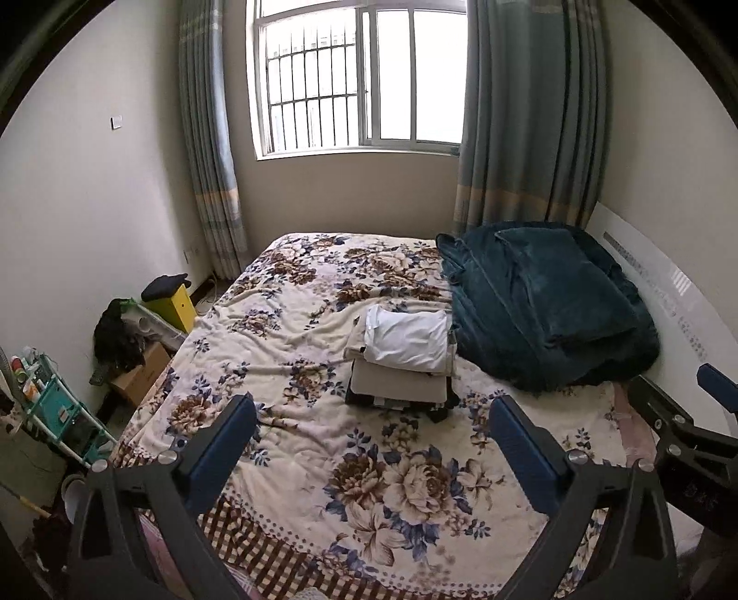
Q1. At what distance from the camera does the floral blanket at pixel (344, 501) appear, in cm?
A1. Roughly 56 cm

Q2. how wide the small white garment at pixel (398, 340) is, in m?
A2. Roughly 0.22 m

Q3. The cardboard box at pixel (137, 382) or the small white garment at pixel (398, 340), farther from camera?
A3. The cardboard box

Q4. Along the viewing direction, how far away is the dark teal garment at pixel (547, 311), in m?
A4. Roughly 0.80 m

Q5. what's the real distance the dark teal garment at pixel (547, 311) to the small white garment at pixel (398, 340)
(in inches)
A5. Roughly 21 in

